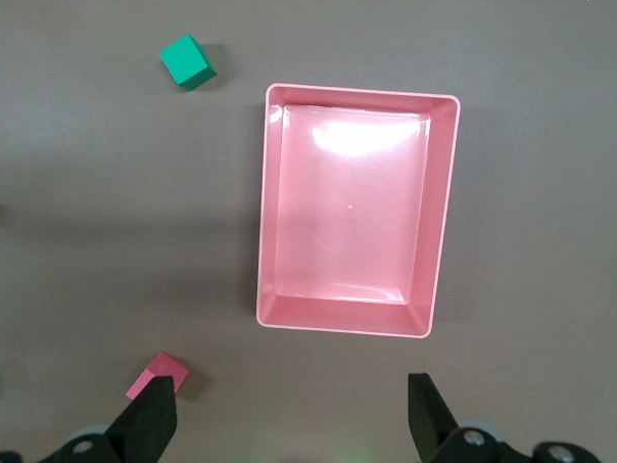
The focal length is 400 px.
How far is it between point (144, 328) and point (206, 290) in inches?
5.13

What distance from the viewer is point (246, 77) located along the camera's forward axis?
0.58 metres

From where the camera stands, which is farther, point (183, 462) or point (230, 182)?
point (183, 462)

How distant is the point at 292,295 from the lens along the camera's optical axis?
0.64 meters

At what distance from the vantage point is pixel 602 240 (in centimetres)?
60.0

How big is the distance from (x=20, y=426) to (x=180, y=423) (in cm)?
29.3

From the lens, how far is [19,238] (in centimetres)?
65.1

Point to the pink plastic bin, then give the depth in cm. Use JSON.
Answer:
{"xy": [439, 224], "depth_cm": 53.9}

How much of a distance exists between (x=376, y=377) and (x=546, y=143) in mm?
456

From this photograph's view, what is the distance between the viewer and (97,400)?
700 mm

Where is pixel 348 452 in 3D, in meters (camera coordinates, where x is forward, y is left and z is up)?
(0.693, -0.072, -0.393)

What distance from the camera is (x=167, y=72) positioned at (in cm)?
59.1

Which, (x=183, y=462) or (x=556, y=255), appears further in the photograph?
(x=183, y=462)

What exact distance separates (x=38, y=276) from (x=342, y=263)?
0.51 meters

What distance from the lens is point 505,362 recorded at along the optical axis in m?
0.65

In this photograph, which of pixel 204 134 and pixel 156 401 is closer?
pixel 156 401

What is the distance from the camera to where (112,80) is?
23.49 inches

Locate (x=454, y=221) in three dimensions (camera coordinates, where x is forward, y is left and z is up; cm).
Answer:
(60.7, -22.6, 1.6)
